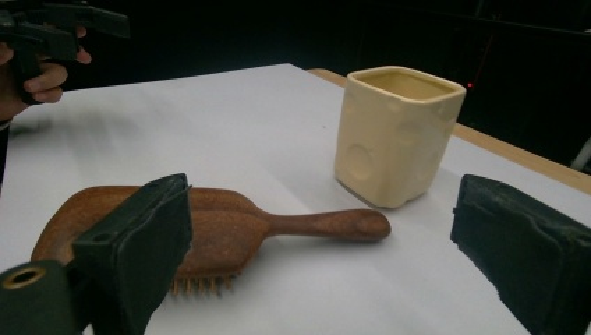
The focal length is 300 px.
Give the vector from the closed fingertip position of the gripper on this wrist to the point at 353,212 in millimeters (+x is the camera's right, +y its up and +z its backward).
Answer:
(38, -27, -127)

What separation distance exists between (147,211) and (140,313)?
0.071ft

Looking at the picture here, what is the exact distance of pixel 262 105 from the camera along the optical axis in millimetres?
479

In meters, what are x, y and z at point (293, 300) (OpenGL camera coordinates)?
(-0.001, -0.088, -0.201)

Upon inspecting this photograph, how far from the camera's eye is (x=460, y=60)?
1634 millimetres

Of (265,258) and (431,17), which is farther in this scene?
(431,17)

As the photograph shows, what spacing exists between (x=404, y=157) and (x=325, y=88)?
347 millimetres

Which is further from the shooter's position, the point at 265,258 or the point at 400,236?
the point at 400,236

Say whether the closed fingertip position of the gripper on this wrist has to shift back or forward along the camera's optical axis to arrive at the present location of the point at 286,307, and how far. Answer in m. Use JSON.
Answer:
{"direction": "forward", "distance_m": 0.084}

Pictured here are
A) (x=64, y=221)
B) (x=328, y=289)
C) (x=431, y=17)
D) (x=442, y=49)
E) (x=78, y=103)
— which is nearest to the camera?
(x=64, y=221)

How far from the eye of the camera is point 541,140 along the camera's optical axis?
57.86 inches

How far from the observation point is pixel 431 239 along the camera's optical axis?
25.4 centimetres

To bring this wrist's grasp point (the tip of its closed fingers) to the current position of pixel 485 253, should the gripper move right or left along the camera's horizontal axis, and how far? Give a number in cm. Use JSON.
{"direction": "right", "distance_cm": 4.1}

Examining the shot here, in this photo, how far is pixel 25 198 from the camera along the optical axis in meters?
0.270

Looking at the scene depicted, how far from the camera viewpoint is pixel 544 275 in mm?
63

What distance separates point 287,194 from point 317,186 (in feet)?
0.110

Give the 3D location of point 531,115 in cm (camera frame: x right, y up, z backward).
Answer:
(109.5, 24.5, -138.2)

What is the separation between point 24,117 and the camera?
1.285 feet

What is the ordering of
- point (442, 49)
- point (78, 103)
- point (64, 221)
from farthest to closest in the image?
point (442, 49)
point (78, 103)
point (64, 221)

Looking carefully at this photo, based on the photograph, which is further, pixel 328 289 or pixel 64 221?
pixel 328 289

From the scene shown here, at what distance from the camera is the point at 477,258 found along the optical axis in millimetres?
82

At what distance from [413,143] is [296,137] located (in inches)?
7.23

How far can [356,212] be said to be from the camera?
0.240 meters

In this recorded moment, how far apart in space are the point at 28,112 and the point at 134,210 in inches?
18.70

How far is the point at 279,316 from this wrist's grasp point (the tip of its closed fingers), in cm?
11.8

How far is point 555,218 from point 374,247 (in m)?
0.186

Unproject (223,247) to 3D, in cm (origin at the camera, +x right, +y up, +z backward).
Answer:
(-4.4, -5.0, -18.9)
